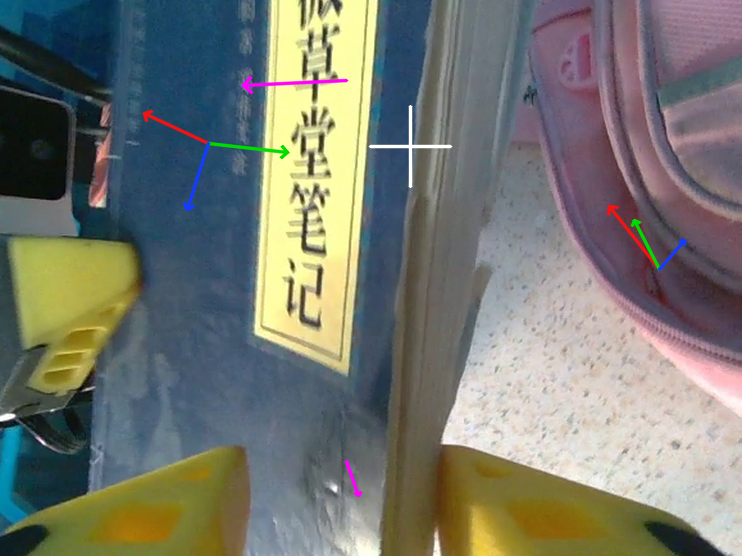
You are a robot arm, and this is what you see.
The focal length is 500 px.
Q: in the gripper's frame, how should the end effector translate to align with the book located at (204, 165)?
left by 0.03 m, up by 0.04 m

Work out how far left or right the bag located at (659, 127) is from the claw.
right by 0.12 m

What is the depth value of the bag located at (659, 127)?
0.18 m

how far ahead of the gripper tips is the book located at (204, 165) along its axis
0.05 m

